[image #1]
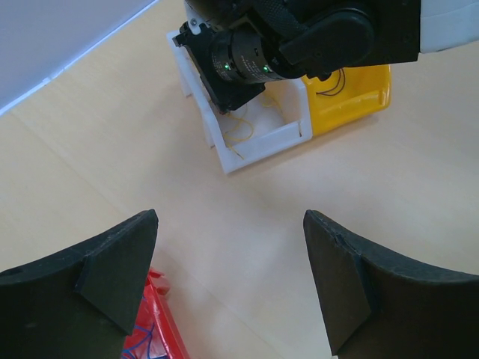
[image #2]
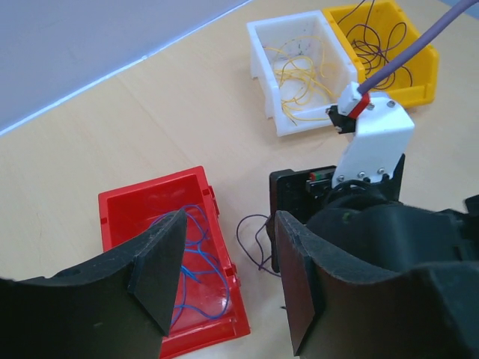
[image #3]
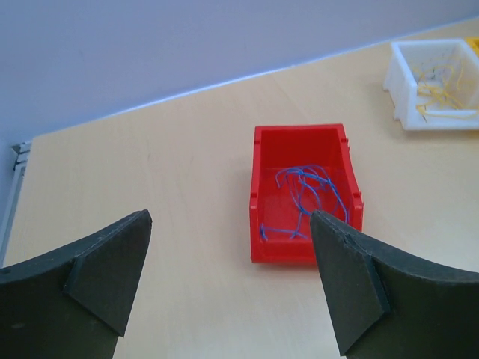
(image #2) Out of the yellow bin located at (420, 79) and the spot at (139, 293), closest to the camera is the spot at (139, 293).
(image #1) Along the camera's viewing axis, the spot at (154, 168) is 37 cm out.
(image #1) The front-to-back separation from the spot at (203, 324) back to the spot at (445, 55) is 15 cm.
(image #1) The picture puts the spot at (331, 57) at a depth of 18 cm.
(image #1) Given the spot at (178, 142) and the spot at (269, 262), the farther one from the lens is the spot at (178, 142).
